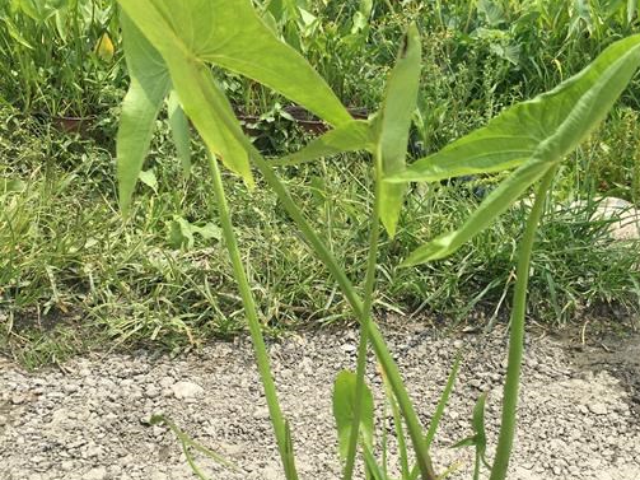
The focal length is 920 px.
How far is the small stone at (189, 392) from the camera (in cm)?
215.1
